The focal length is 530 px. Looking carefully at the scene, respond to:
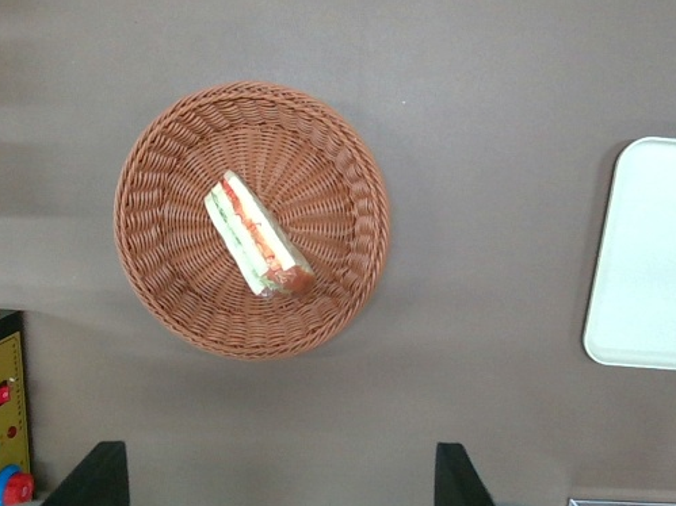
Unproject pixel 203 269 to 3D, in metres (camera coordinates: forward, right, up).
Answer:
(0.607, -0.156, -0.020)

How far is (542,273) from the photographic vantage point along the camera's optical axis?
24.48 inches

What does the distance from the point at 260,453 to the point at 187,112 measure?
419 mm

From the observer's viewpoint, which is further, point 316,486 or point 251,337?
point 316,486

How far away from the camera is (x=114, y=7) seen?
0.575m

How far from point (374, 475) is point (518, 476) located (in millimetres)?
184

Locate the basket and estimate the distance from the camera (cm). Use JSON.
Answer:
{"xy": [160, 222], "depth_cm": 59.8}

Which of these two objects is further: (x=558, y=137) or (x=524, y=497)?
(x=524, y=497)

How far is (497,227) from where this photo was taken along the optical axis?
613 millimetres

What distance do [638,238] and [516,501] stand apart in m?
0.360

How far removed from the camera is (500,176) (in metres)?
0.605

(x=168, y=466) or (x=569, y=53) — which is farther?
(x=168, y=466)

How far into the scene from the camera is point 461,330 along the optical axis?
63.1 centimetres

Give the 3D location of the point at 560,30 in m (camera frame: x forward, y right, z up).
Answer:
(0.582, 0.238, 0.239)

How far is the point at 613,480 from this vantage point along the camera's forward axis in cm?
66.1

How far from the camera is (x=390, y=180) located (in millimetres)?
604

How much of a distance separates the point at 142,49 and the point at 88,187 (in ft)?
0.545

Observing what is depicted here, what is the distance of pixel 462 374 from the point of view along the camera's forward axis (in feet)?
2.097

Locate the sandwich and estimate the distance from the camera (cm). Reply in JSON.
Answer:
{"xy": [256, 236], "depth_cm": 51.6}
